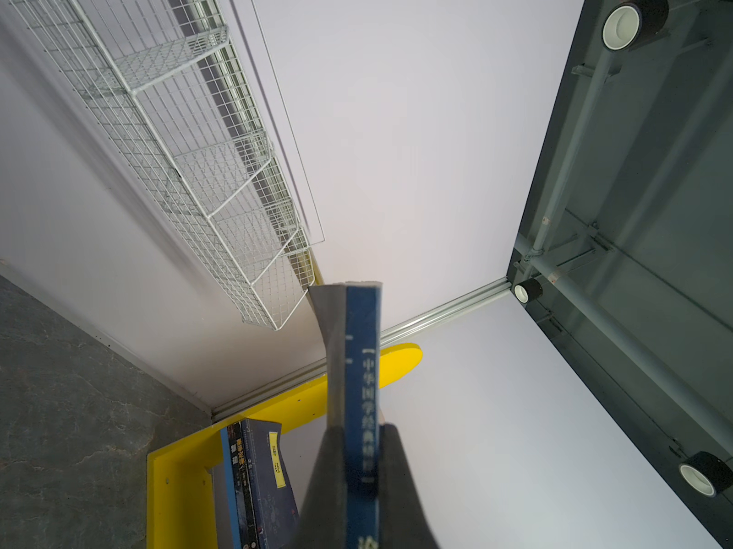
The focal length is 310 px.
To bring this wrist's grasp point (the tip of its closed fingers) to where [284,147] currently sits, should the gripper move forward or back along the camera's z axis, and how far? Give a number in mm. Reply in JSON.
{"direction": "forward", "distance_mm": 346}

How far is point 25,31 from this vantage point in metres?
0.294

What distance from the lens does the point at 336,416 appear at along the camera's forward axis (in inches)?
3.30

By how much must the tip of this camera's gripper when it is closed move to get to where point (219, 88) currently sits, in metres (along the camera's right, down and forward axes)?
(-0.170, -0.256, 0.261)

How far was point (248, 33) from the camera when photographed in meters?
0.340

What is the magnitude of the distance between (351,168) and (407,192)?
13.9cm

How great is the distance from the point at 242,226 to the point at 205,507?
55.1 cm

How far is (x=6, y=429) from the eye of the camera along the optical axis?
0.335m

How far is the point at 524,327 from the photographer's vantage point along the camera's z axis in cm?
92.0

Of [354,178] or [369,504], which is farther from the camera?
[354,178]

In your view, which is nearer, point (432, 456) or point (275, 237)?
point (275, 237)

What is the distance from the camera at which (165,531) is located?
1.637ft

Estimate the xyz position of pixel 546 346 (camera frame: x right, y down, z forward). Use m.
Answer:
(0.496, 0.186, 0.882)

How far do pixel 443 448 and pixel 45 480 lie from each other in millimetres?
722

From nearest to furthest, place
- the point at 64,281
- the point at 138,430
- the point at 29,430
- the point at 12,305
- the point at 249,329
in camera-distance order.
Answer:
the point at 29,430 → the point at 12,305 → the point at 64,281 → the point at 138,430 → the point at 249,329

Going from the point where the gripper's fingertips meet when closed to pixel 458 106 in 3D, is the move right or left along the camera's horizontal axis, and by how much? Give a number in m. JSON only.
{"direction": "right", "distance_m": 0.161}

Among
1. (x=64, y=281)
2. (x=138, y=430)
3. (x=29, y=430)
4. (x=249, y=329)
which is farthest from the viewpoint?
(x=249, y=329)

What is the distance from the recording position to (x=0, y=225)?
1.240 feet

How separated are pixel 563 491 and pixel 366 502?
33.94 inches

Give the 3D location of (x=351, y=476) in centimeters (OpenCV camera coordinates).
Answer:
(-0.4, 4.5, 7.5)

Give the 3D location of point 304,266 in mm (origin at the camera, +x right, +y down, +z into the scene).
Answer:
(-126, -16, 613)

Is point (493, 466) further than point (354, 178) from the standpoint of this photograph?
Yes

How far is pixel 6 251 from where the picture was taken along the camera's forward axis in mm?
396

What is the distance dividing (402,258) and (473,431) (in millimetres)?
438

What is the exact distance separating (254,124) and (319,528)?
43.2cm

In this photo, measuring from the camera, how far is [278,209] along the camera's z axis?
503 mm

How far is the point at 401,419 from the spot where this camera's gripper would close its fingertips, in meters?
0.778
